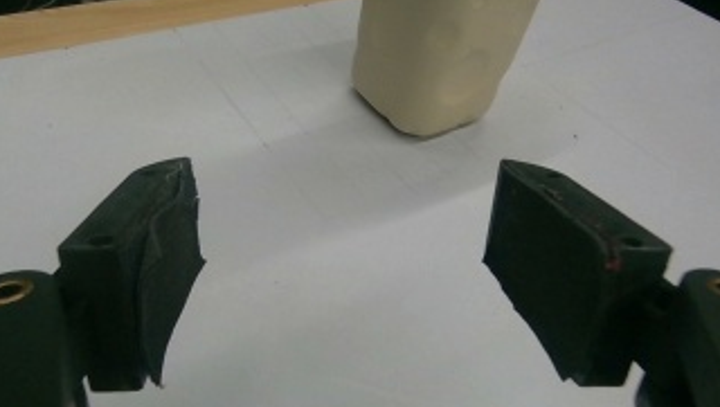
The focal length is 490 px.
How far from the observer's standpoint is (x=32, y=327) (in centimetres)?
6.1

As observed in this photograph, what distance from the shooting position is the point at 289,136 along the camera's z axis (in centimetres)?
31.1

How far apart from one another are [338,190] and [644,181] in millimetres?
209

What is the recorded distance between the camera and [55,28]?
38.3 centimetres

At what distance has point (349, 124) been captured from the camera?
329 mm

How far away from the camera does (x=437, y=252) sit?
0.872ft

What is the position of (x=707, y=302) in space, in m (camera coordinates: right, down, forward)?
(0.048, 0.014, 0.071)

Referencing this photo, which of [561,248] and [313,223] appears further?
[313,223]

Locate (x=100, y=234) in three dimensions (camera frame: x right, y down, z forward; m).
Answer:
(-0.041, 0.005, 0.074)

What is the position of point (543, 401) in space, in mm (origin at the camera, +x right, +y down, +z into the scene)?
(80, 88, 218)

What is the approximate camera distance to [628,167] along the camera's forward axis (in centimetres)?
34.9

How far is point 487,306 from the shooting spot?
9.76 inches

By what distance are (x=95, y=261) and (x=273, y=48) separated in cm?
33.4

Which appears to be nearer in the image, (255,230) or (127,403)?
(127,403)

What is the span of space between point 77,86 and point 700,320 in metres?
0.346

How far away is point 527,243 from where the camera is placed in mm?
98

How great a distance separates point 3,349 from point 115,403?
0.490 feet

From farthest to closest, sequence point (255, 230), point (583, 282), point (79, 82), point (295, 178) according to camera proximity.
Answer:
1. point (79, 82)
2. point (295, 178)
3. point (255, 230)
4. point (583, 282)

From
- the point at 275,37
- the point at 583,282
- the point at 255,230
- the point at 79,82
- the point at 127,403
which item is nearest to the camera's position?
the point at 583,282

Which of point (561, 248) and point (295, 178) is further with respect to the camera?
point (295, 178)

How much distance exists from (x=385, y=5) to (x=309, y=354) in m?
0.198

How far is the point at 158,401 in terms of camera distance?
7.32 inches

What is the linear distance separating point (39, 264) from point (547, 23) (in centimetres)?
46.3
